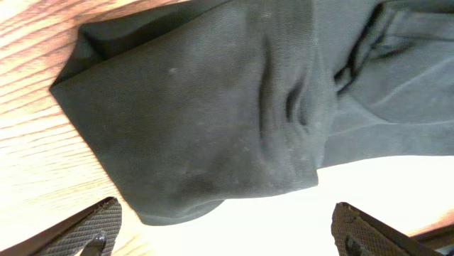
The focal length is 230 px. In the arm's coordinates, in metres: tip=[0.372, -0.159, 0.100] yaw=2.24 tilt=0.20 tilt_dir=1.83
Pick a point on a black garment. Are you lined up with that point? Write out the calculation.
Black garment: pixel (203, 89)
Spot straight below the gripper: (203, 110)
Offset right in the picture ≈ 0.000 m
Offset up in the picture ≈ 0.016 m
Picture right, in the arm's axes = (cos(yaw), sin(yaw)) = (cos(2.24), sin(2.24)) = (-0.620, 0.784)
Picture up, in the arm's axes = (-sin(yaw), cos(yaw)) = (-0.784, -0.620)
Move = offset right × picture right + offset up × picture up = 0.000 × (-0.620, 0.784) + 0.016 × (-0.784, -0.620) = (-0.013, -0.010) m
Goal = tip + move = (0.372, -0.159) + (-0.013, -0.010) = (0.359, -0.169) m
Length of the move = √((-0.013)² + (-0.010)²) = 0.016 m
Lined up (within 0.02 m)? 0.016 < 0.02, so yes
